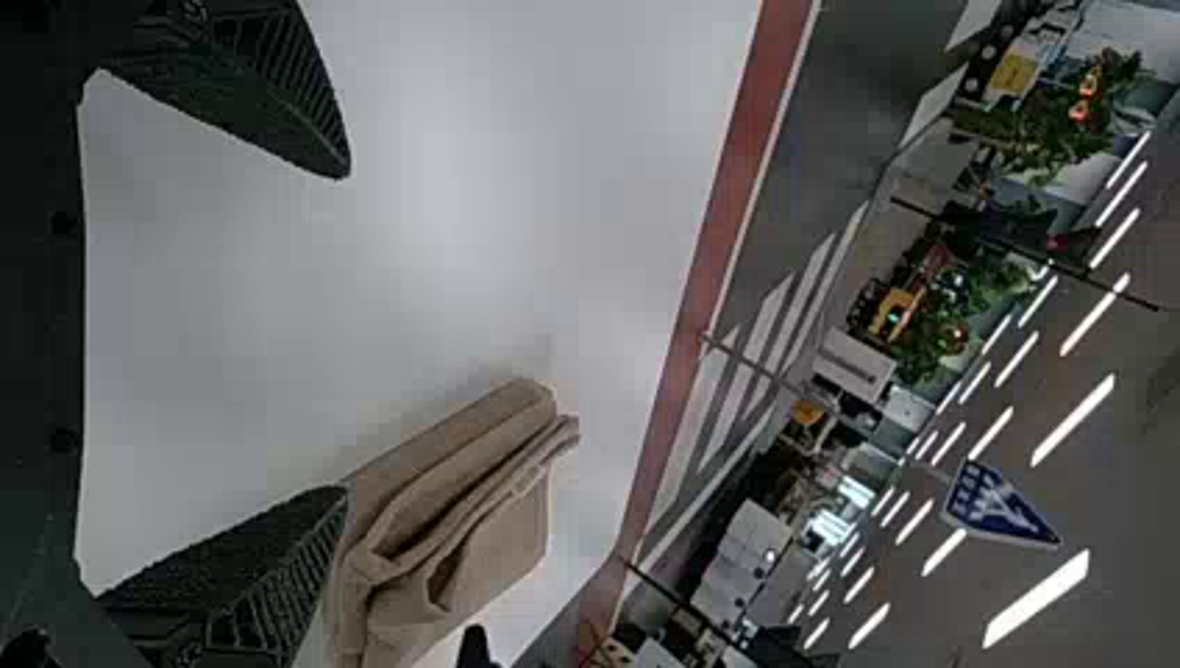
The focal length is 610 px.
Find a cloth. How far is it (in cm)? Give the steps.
Location: (449, 521)
Edge pixels: (326, 612), (574, 419)
Size in pixels = sqrt((574 - 326)^2 + (612 - 419)^2) = 314 px
Actual size ≈ 19.7 cm
Depth = focal length * actual size / size in pixels = 610 * 19.7 / 314 = 38.3 cm
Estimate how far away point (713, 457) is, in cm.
558.6
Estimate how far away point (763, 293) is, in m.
4.181
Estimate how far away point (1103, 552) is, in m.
3.649
